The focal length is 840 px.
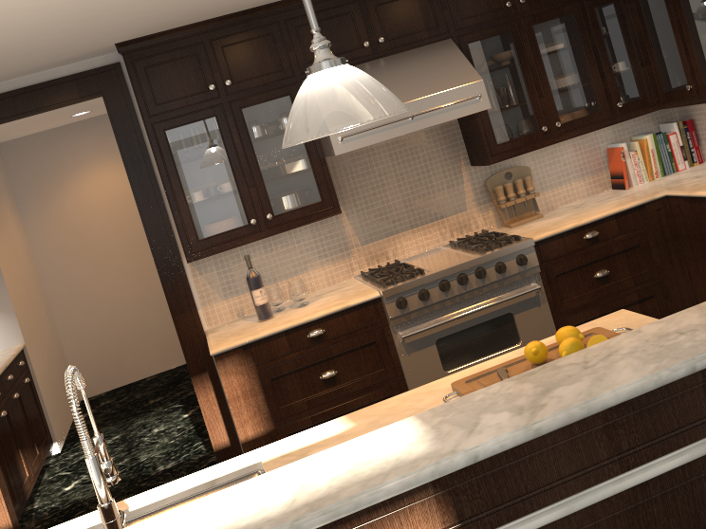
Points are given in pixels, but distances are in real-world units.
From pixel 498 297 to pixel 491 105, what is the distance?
114cm

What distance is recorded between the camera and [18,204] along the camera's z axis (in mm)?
8012

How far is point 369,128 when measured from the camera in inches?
174

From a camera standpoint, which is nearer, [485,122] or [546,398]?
[546,398]

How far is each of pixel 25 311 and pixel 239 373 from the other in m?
3.33

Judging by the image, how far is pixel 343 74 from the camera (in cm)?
189

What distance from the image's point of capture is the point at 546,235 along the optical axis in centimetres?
471

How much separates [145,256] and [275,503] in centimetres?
675

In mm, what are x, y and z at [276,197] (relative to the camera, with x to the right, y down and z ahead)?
(-429, -376, 4700)

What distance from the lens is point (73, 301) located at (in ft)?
27.0

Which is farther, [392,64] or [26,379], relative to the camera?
[26,379]

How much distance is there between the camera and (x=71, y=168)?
26.5 feet

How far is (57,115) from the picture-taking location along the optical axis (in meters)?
7.00

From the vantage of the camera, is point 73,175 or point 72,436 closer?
point 72,436

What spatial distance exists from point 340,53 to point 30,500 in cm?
370

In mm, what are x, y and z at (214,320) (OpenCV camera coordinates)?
(-807, 324, 4991)

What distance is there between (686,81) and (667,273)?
3.73 ft

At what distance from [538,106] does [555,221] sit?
699mm

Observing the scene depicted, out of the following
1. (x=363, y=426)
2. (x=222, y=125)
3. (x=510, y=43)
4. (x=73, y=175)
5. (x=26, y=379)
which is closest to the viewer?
(x=363, y=426)

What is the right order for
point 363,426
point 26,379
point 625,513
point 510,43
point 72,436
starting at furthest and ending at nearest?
point 72,436, point 26,379, point 510,43, point 363,426, point 625,513

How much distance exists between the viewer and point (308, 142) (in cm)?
470

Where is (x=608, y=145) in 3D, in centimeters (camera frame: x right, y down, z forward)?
(167, -77, 540)

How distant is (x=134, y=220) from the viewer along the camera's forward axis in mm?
8262
